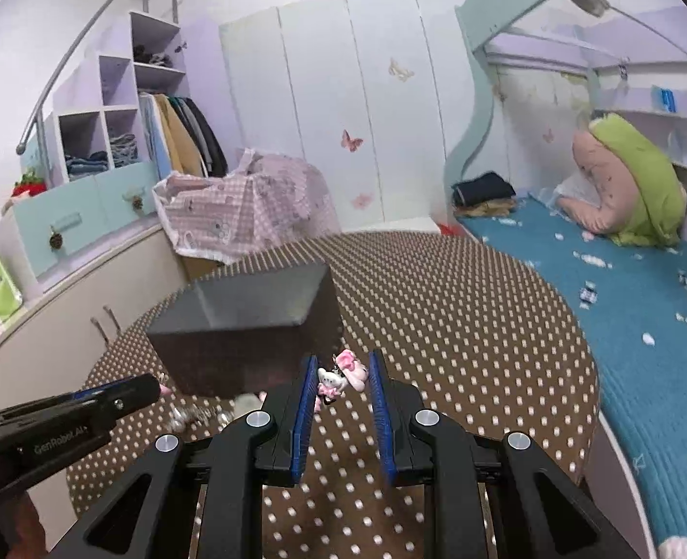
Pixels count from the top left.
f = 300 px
What's the z-distance of the surface at (x=511, y=350) from the camera? Use millimetres.

203

Can you tell how far the surface at (x=529, y=185) is from the camera? Use millimetres.

1541

If you measured from the camera, how much farther would the surface at (x=377, y=37) be than the surface at (x=109, y=408)? Use millimetres.

1182

The surface at (x=309, y=76) vs the surface at (x=140, y=423): is the first one farther from the camera? (Y/N)

Y.

Estimate the real-world distance between the surface at (x=511, y=350) and the surface at (x=309, y=76). Use millimetres.

1743

Please report the distance between the lens and the surface at (x=499, y=254). Use millimetres.

357

How far is the surface at (x=529, y=185) away from the surface at (x=109, y=408)? Use millimetres.

2022

How long would a straight line from the surface at (x=377, y=37) to the surface at (x=140, y=423) be? Use millimetres.

1882

